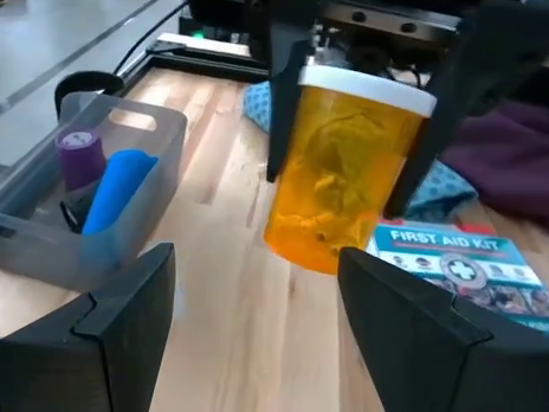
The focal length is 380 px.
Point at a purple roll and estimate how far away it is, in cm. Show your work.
Position in the image: (77, 143)
Edge pixels: (60, 163), (103, 153)
Span in pixels = √((103 − 60)² + (163 − 153)²) = 44 px
Physical span ≈ 4.3 cm
Depth = focal length × physical span / span in pixels = 380 × 4.3 / 44 = 37.1 cm
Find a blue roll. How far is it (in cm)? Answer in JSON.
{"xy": [130, 165], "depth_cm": 33.8}
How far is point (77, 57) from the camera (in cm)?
263.6
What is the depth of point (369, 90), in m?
0.114
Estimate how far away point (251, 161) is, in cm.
48.7
